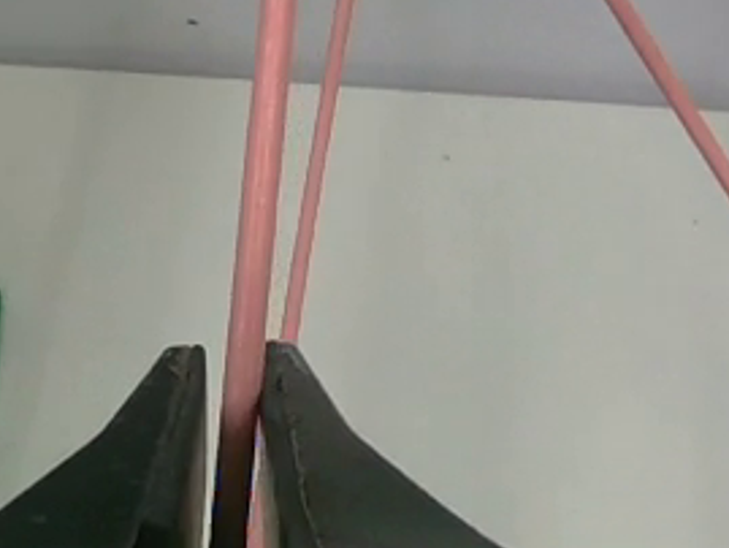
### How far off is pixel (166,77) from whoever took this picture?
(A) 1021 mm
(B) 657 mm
B

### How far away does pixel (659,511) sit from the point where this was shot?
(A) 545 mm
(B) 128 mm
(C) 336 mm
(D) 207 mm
A

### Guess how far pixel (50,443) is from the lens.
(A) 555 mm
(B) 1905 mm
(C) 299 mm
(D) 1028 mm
A

